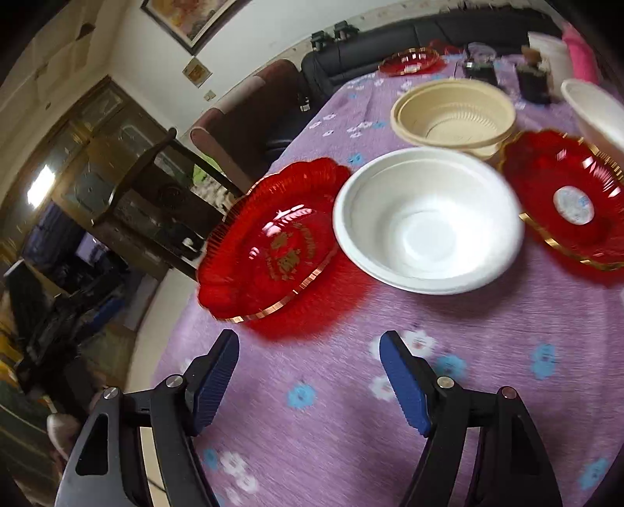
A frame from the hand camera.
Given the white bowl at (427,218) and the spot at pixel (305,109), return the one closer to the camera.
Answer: The white bowl at (427,218).
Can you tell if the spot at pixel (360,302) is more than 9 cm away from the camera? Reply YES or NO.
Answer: YES.
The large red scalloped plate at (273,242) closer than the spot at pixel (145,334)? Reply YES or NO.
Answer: YES.
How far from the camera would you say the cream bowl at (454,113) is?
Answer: About 21.7 cm.
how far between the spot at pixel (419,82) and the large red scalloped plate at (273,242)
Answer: About 43.7 cm.
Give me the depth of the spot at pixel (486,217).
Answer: About 13.5 cm.
